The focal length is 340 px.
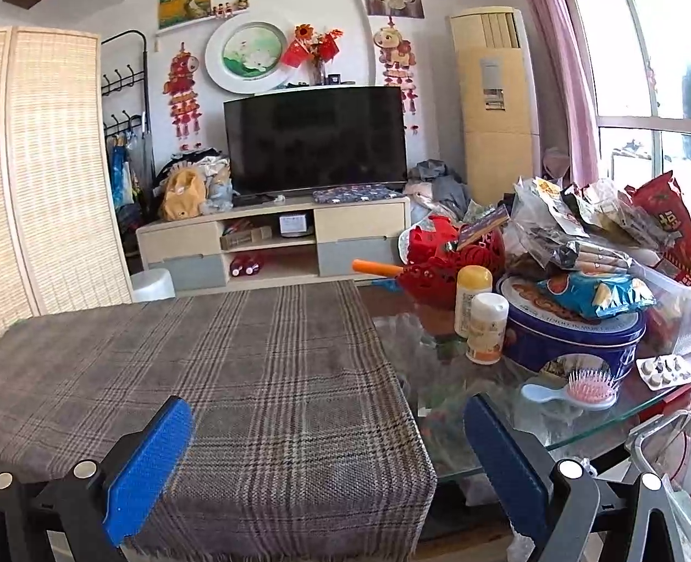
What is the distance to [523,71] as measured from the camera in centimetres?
143.3

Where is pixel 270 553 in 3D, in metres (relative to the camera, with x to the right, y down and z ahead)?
(-0.077, 0.295, 0.273)

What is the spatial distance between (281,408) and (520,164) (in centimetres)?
185.0

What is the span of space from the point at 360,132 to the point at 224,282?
3.936 ft

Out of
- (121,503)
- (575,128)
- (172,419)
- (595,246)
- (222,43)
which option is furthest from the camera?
(222,43)

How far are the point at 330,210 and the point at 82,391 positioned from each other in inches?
56.13

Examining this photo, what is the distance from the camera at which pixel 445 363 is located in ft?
1.424

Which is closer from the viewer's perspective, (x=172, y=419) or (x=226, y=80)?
(x=172, y=419)

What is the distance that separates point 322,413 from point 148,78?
98.74 inches

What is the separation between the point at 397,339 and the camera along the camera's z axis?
0.508 meters

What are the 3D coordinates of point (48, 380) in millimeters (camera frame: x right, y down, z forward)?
(-503, 159, 389)

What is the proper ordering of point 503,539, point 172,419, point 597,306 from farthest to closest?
point 503,539 → point 597,306 → point 172,419

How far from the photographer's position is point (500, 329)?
395mm

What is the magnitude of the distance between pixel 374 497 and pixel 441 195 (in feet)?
5.987

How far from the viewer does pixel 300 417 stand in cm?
33.9

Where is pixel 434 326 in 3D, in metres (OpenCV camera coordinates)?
(0.143, 0.072, 0.528)

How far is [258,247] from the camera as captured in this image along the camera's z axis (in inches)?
68.85

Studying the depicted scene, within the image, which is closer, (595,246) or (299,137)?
(595,246)

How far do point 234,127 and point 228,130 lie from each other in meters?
0.037

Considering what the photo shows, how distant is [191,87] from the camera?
1848 mm

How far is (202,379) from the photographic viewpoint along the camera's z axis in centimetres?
41.1

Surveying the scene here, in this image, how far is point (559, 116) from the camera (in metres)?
1.570
